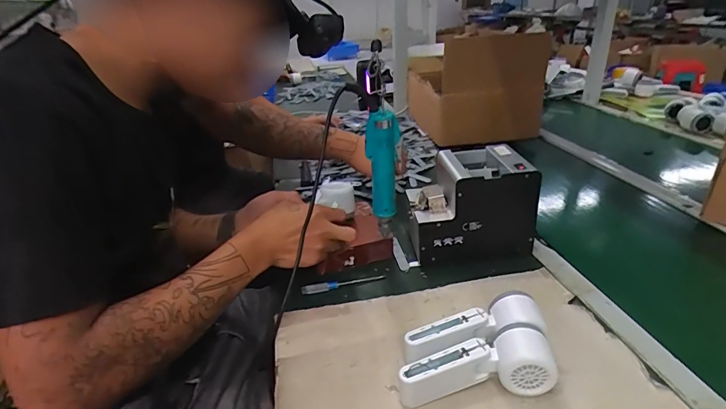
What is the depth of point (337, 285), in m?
0.627
